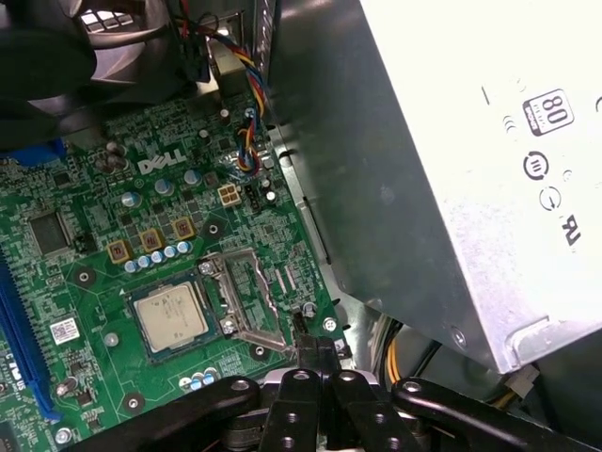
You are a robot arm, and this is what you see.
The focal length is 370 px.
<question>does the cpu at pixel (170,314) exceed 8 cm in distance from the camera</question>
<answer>yes</answer>
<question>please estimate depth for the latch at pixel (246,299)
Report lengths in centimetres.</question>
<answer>The depth of the latch at pixel (246,299) is 21.7 cm.</answer>
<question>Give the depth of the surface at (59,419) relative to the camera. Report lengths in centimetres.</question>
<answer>The range from the camera to the surface at (59,419) is 20.0 cm.</answer>
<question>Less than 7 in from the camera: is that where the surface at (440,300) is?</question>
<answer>yes</answer>
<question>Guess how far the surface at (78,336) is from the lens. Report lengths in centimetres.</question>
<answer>The estimated depth of the surface at (78,336) from the camera is 20.4 cm.</answer>
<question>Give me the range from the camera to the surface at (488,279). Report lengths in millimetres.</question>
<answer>The surface at (488,279) has a depth from the camera of 83 mm.</answer>
